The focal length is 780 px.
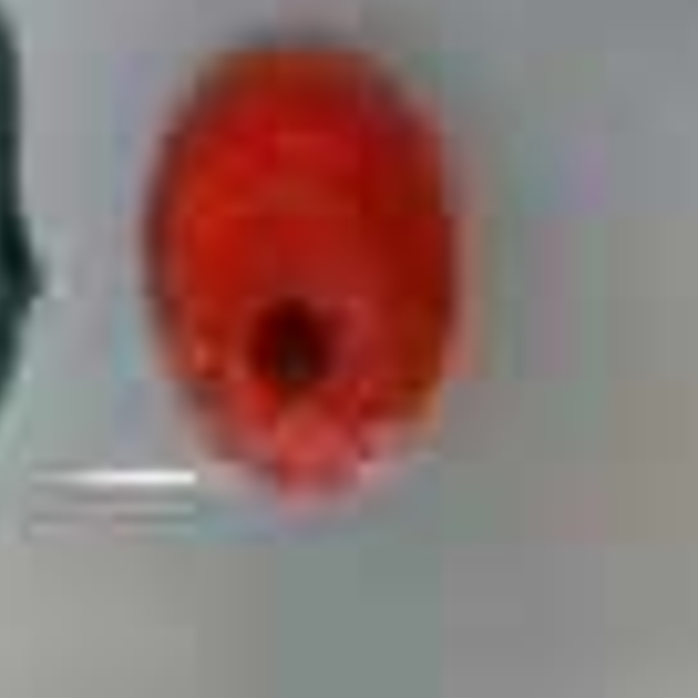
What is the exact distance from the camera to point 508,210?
29.6cm

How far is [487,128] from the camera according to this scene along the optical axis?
28.8 cm

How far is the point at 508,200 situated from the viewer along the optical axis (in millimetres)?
295

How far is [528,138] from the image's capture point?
0.29 metres

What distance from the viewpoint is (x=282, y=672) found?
38.3cm

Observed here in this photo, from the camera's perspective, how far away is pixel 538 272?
0.993ft

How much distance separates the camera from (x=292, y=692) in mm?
386

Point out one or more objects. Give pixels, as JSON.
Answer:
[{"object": "red gear", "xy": [302, 272]}]
